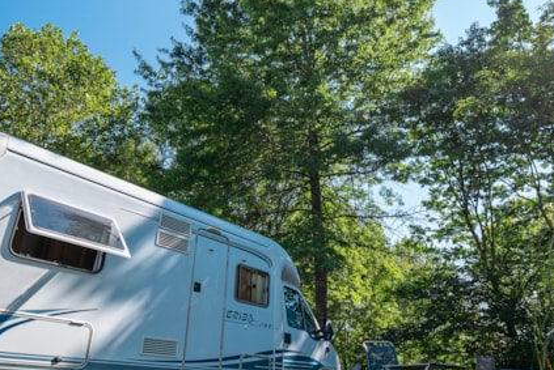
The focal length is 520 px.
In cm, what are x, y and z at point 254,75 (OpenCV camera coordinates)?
(-48, -238, 1120)

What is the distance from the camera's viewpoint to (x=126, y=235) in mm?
5897

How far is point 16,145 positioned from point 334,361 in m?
6.32

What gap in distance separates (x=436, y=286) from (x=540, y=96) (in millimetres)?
4646

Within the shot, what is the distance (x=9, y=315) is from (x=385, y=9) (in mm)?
10378

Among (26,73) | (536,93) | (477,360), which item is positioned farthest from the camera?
(26,73)

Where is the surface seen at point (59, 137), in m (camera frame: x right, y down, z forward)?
(-6.96, -1.52, 16.80)

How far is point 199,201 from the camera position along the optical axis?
39.3 ft

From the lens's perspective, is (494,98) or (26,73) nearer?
(494,98)

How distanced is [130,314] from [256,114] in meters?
5.96

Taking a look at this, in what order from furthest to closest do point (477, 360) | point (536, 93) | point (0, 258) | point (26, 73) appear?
1. point (26, 73)
2. point (536, 93)
3. point (477, 360)
4. point (0, 258)

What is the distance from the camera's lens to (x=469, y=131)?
11.7m

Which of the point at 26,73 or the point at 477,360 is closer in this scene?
the point at 477,360

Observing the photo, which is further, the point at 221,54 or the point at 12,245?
the point at 221,54

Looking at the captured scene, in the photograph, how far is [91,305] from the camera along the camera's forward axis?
17.9 ft

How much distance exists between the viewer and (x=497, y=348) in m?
10.9

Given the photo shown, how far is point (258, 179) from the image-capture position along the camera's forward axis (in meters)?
12.5

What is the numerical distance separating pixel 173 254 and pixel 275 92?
5177 millimetres

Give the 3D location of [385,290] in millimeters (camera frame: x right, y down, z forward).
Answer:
(2842, 2762, 13572)

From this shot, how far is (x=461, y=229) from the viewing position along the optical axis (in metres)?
13.1

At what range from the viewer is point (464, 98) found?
1139 centimetres

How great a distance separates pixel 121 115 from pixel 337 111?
940 cm

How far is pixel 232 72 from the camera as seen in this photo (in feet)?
35.2
